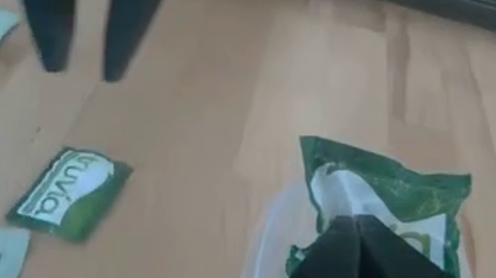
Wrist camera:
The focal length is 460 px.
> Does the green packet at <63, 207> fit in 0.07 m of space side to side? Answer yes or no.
Yes
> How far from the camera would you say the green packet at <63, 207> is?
Around 0.218 m
